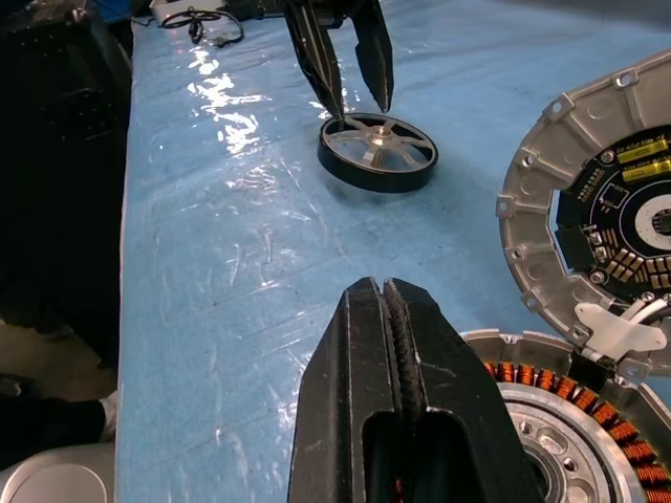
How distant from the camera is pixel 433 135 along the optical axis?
1.155 ft

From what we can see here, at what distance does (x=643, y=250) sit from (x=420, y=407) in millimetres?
102

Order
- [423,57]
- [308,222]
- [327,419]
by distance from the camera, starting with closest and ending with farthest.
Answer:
[327,419], [308,222], [423,57]

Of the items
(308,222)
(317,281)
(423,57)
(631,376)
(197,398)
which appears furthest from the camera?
(423,57)

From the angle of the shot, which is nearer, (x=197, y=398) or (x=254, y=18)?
(x=197, y=398)

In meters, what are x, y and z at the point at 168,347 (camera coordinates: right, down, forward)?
(-0.086, 0.050, 0.219)

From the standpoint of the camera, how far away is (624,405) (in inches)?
5.14

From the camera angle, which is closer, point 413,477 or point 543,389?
point 413,477

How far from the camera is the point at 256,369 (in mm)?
200

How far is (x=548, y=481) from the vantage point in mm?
116

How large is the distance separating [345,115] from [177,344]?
198 millimetres

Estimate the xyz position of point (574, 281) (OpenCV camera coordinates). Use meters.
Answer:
(0.078, 0.009, 0.132)

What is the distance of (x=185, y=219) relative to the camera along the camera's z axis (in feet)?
1.01

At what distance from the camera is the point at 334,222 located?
0.28 meters

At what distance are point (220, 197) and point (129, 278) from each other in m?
0.09

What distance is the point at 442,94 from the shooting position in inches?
16.08

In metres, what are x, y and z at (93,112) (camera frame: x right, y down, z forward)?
(-0.371, -0.222, 0.643)

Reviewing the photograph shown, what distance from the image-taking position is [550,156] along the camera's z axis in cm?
12.6

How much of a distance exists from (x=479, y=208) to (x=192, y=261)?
7.46 inches

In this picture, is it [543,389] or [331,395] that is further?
[543,389]

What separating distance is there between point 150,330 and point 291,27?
0.661 ft

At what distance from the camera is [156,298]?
249 mm

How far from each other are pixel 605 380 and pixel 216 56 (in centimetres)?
64.3
